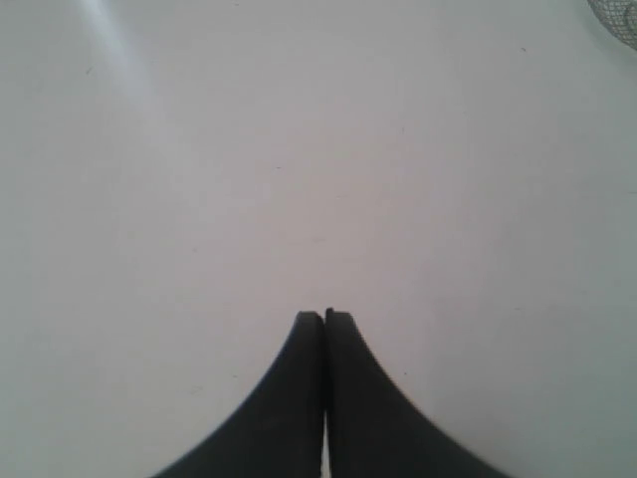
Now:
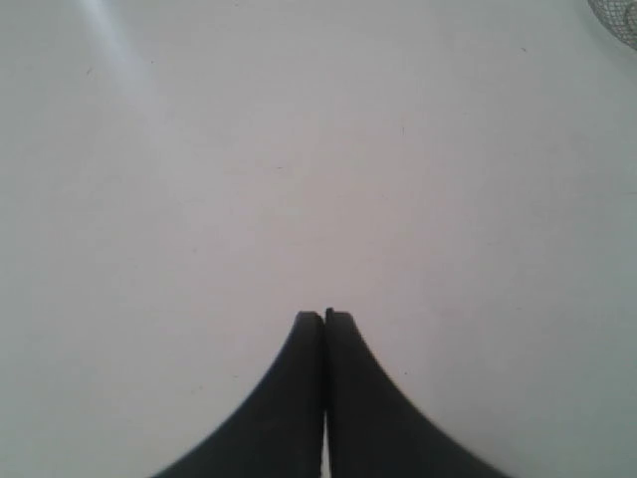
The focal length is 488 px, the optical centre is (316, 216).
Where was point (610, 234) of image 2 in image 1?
[610, 233]
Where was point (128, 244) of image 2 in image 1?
[126, 243]
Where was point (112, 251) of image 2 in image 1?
[110, 250]
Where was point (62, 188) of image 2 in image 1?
[60, 187]
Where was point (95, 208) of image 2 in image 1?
[93, 207]
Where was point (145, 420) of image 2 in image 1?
[142, 419]
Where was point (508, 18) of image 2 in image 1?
[507, 18]
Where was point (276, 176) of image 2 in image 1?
[274, 175]
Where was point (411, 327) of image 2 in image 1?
[410, 326]
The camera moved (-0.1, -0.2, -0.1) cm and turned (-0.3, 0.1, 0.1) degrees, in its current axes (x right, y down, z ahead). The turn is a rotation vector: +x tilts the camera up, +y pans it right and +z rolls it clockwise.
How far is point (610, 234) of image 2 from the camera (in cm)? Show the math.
In image 1: (610, 233)
Lens distortion: small
Corrected for the turn = (610, 233) rotated by (0.3, -0.1, -0.1) degrees = (609, 230)
Parallax in y = 230 - 234 = -4 px, too small to triangulate
Estimated depth ≈ 25.1 cm
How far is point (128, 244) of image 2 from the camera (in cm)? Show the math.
In image 1: (126, 243)
Lens distortion: small
Corrected for the turn = (126, 243) rotated by (0.3, -0.1, -0.1) degrees = (125, 241)
Parallax in x = 125 - 128 = -3 px, too small to triangulate
Estimated depth ≈ 29.2 cm
